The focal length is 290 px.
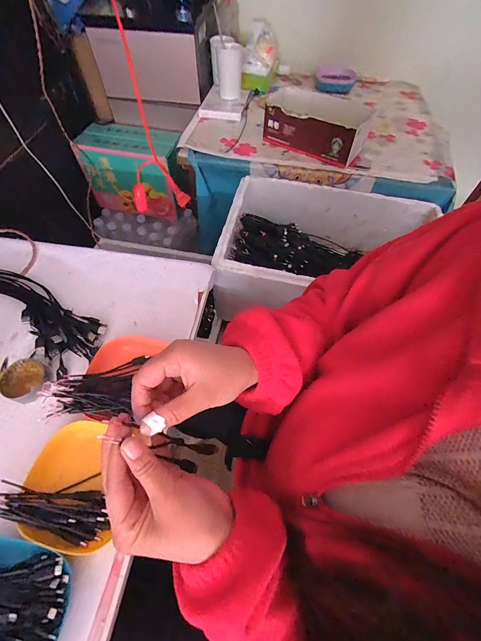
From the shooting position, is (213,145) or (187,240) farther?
(187,240)

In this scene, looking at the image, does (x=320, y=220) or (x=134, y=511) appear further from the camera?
(x=320, y=220)

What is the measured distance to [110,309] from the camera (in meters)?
0.531

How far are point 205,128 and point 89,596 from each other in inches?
39.29

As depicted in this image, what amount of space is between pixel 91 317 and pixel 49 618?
391mm

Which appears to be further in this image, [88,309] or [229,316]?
[229,316]

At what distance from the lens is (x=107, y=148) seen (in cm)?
90.9

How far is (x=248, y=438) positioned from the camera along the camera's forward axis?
0.433 m

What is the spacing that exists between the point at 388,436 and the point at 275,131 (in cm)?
80.3

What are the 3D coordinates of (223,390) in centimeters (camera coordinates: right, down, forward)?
(-1.5, 6.5, 26.6)

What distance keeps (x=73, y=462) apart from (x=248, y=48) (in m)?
1.142

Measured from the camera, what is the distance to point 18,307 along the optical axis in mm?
518

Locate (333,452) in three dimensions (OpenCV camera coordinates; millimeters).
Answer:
(82, 117, 255)

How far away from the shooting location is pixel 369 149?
2.597 ft

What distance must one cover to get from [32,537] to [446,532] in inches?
16.42

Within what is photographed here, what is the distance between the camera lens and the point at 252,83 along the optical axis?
94.7 cm

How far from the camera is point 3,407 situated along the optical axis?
44.0 cm

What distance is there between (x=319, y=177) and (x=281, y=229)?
187mm

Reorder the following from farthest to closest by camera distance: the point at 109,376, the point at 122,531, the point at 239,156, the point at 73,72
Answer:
the point at 73,72 → the point at 239,156 → the point at 109,376 → the point at 122,531

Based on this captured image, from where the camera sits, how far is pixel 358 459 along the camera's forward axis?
0.749 ft

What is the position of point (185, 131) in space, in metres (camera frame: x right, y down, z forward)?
(-0.175, -0.600, 0.910)

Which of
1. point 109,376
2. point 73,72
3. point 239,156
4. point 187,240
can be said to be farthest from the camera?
point 187,240

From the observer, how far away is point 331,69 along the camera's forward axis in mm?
999
